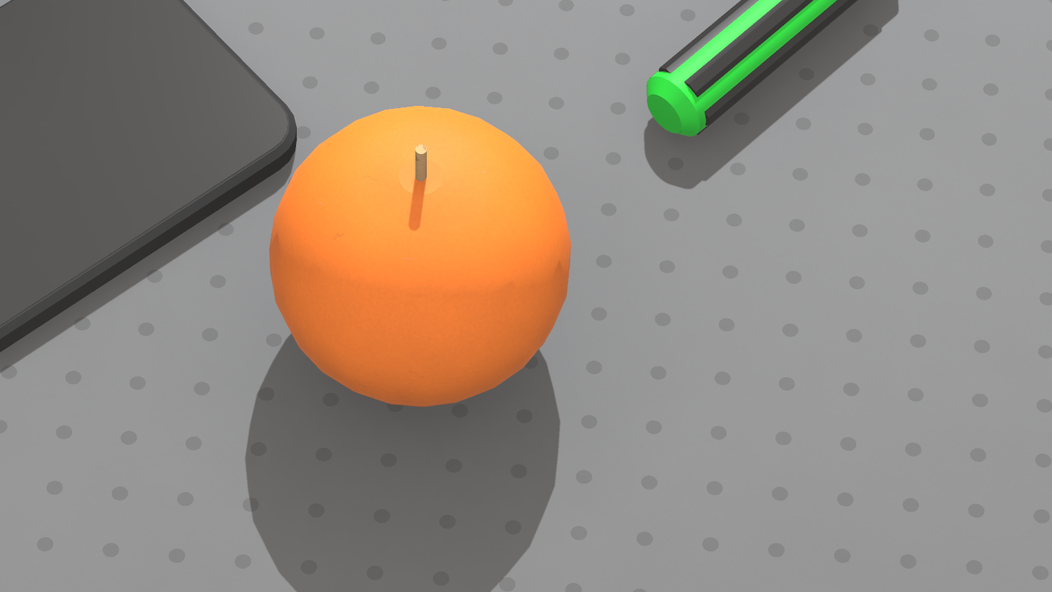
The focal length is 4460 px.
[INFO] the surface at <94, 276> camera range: 100.8 centimeters
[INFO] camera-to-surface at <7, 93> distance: 103.4 centimeters
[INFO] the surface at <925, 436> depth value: 99.8 centimeters
